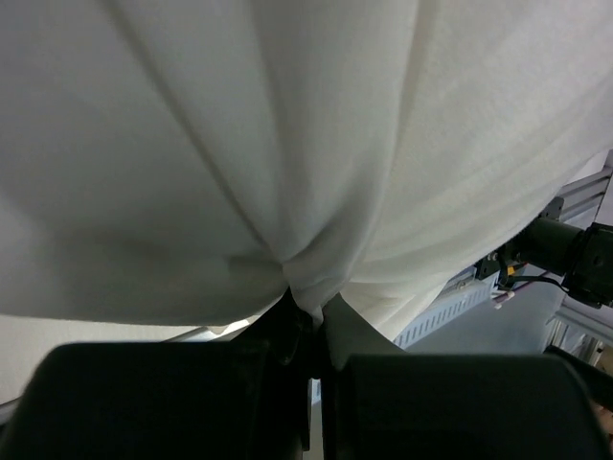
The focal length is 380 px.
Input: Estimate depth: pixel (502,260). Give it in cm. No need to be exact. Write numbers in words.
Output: Forty-six centimetres
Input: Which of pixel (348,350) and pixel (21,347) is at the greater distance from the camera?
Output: Pixel (21,347)
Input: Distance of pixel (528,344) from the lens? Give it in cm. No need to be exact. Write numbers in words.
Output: Seventy-three centimetres
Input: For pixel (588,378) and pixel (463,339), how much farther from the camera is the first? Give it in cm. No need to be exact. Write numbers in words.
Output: Twenty-eight centimetres
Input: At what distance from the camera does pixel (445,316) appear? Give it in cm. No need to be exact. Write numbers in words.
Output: Forty-five centimetres
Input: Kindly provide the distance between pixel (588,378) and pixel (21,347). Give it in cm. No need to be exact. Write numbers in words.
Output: Ninety-eight centimetres
